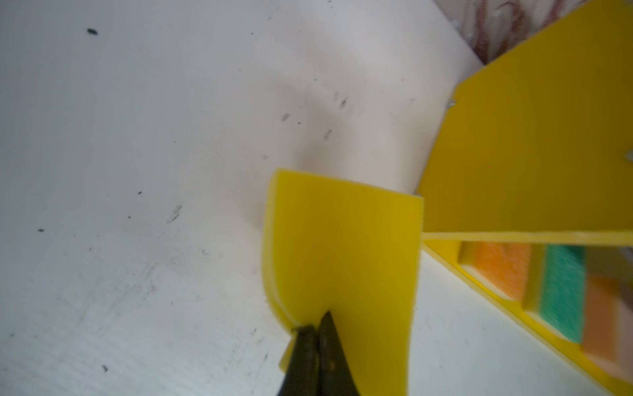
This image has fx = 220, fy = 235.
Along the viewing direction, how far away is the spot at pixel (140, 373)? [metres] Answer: 0.130
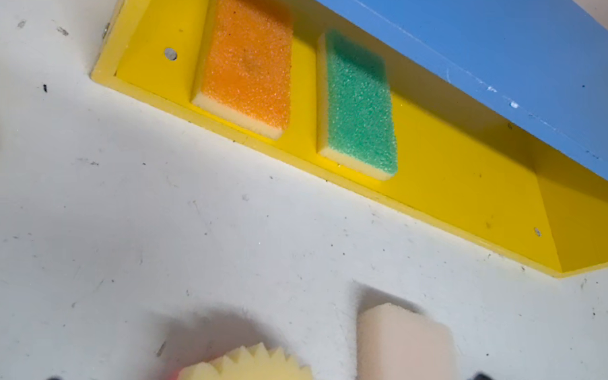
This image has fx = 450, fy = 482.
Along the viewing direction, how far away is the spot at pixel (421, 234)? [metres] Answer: 0.422
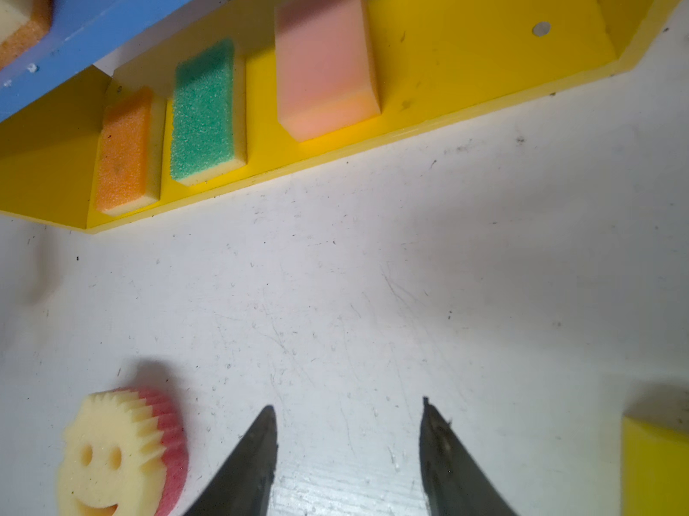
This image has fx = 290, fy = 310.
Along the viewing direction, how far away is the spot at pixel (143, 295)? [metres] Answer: 0.296
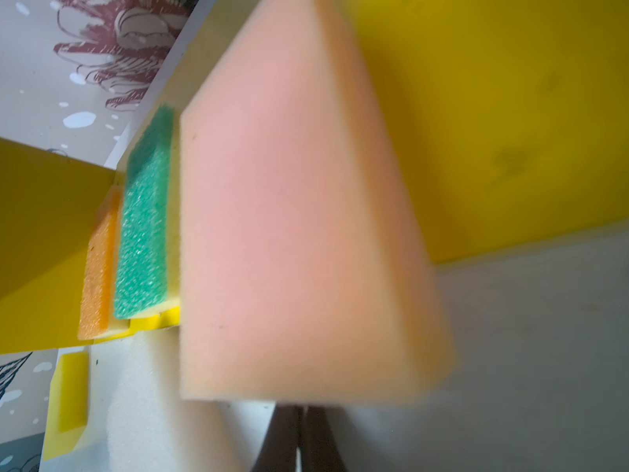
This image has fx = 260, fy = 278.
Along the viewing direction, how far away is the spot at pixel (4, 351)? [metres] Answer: 0.224
